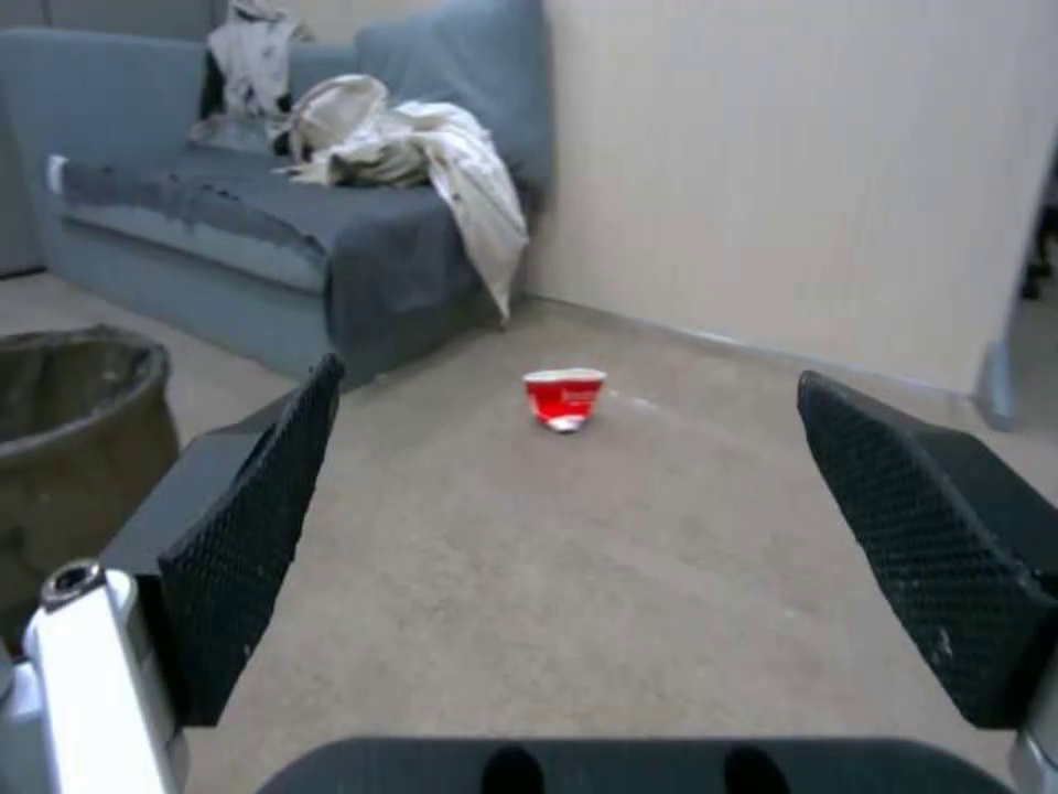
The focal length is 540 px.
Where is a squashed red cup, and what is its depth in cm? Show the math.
Pixel: (563, 397)
Opposite edges: (530, 403), (596, 399)
Size in the image = sqrt((596 - 530)**2 + (403 - 399)**2) = 66 px
True size ~ 12.8 cm
Distance from the camera = focal length * true size / size in the image = 540 * 12.8 / 66 = 104.7 cm
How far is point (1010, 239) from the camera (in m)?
1.11
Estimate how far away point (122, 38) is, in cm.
168.3
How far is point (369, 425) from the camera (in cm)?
104.7
